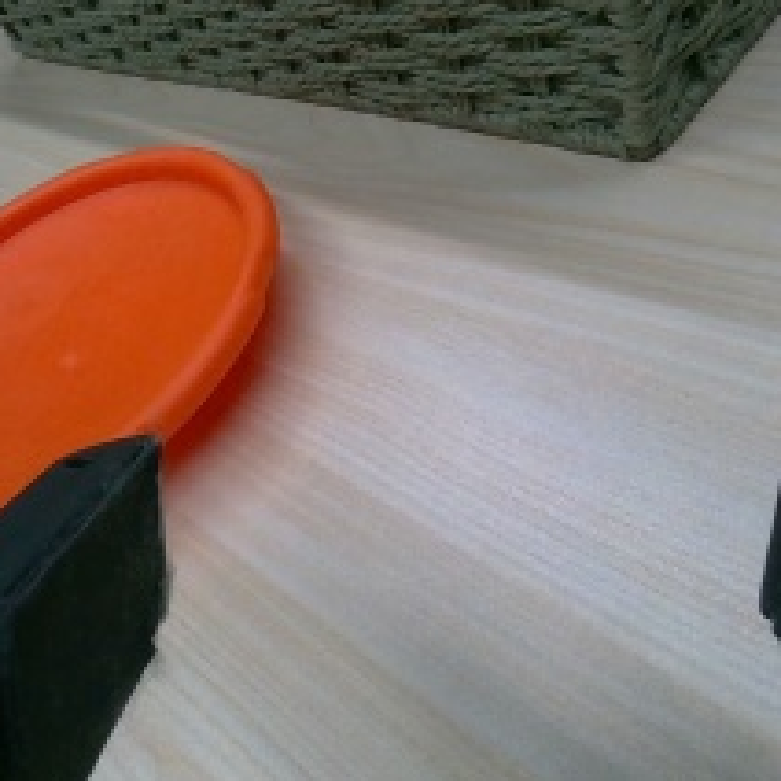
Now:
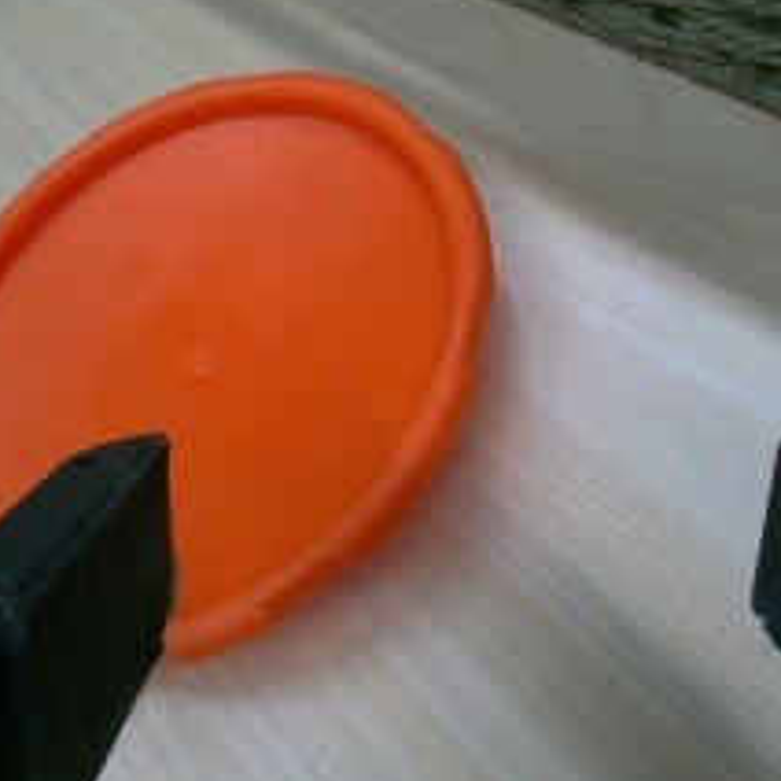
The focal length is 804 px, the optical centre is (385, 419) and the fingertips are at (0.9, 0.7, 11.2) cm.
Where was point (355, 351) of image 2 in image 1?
[187, 325]
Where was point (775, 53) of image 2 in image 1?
[470, 83]
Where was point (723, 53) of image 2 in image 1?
[445, 95]
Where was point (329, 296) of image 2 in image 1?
[168, 294]
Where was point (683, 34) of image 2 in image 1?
[418, 89]
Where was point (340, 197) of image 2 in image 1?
[176, 227]
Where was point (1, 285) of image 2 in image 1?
out of view
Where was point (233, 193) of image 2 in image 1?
[96, 242]
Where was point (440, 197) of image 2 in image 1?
[241, 201]
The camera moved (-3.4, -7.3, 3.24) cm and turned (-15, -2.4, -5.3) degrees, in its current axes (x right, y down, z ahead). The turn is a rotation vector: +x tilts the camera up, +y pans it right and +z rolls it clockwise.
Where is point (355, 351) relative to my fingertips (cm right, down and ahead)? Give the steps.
Match in image 1: (187, 325)
Lens distortion: small
Without the rotation = (187, 325) rotated by (15, 2.4, 5.3) degrees = (230, 84)
Parallax in y = 84 - 351 = -267 px
Pixels from centre = 84 - 419 = -335 px
Depth = (focal length × move down - pixels from centre × move ahead) / parallax = (804 × (-7.3) - (-335) × 3.24) / (-267) = (-5869.2 - (-1085.4)) / (-267) = -4783.8 / (-267) = 17.9 cm
Right of the camera = (x - centre x) × depth / focal length = (355 - 385) × 17.9 / 804 = -0.7 cm
Down from the camera = (y - centre y) × depth / focal length = (351 - 419) × 17.9 / 804 = -1.5 cm
From the fingertips = (right, down, depth) - fingertips = (-0.7, -1.5, 17.9) - (0.9, 0.7, 11.2) = (-1.6, -2.2, 6.7) cm
Between the fingers? no
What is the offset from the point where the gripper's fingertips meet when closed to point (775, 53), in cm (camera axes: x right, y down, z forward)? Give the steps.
Match in image 1: (470, 83)
Lens distortion: small
Without the rotation = (470, 83) rotated by (15, 2.4, 5.3) degrees = (568, -192)
Parallax in y = -192 - 53 = -245 px
Pixels from centre = -192 - 419 = -611 px
Depth = (focal length × move down - pixels from centre × move ahead) / parallax = (804 × (-7.3) - (-611) × 3.24) / (-245) = (-5869.2 - (-1979.64)) / (-245) = -3889.56 / (-245) = 15.9 cm
Right of the camera = (x - centre x) × depth / focal length = (775 - 385) × 15.9 / 804 = 7.7 cm
Down from the camera = (y - centre y) × depth / focal length = (53 - 419) × 15.9 / 804 = -7.2 cm
From the fingertips = (right, down, depth) - fingertips = (7.7, -7.2, 15.9) - (0.9, 0.7, 11.2) = (6.8, -7.9, 4.7) cm
Between the fingers? no
